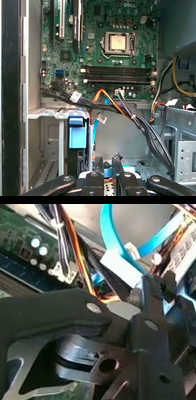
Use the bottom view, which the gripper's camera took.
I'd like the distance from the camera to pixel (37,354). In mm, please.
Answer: 98 millimeters
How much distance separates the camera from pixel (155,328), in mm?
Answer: 121 millimeters
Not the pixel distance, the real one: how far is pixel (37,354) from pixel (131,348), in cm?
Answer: 2.7 centimeters
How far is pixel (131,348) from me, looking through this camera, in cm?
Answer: 10.7 centimeters
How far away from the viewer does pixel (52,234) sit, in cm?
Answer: 35.2 centimeters
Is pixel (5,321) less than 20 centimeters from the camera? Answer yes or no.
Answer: yes
